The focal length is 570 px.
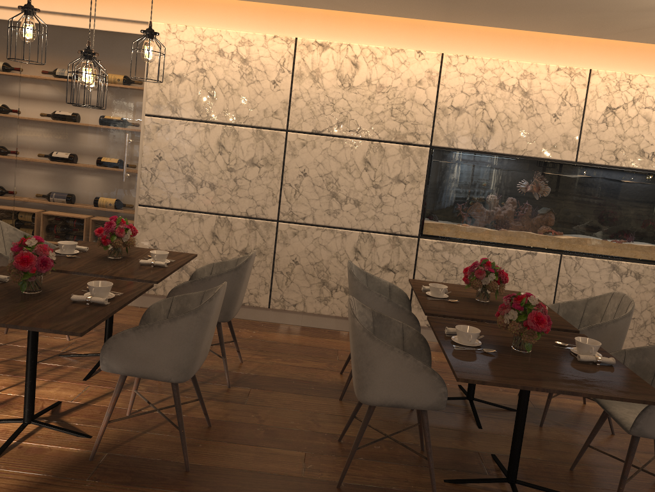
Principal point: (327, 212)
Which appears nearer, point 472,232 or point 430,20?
point 430,20

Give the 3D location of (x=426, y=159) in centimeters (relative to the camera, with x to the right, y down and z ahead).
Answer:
(86, -46, 488)

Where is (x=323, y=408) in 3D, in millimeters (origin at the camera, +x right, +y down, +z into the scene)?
(-26, 1214, 3524)

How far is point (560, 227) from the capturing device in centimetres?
491

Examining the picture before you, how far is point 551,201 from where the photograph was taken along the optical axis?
4895 millimetres

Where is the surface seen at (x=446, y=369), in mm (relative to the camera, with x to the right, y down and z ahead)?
(927, 1220, 4426)

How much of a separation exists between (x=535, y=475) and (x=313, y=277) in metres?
2.49

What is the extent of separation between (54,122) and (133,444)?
322 centimetres

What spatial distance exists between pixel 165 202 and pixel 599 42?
3.95 metres

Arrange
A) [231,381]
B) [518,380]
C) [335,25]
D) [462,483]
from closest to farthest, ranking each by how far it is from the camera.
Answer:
[518,380] < [462,483] < [231,381] < [335,25]

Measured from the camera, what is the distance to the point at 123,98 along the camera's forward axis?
4953 millimetres

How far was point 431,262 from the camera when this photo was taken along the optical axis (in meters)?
4.97

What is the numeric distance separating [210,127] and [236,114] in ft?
0.85

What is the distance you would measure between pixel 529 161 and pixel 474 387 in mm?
2081

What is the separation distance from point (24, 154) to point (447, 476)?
4354 mm

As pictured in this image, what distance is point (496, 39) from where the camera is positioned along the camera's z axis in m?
4.78

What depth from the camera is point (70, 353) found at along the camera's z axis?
3.93m

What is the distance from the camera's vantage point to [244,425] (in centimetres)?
321

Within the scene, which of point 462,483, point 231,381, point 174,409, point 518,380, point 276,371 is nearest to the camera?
point 518,380

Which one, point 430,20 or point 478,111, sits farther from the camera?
point 478,111

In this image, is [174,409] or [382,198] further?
[382,198]

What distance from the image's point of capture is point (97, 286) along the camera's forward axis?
293cm

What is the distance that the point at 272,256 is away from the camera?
5013 millimetres
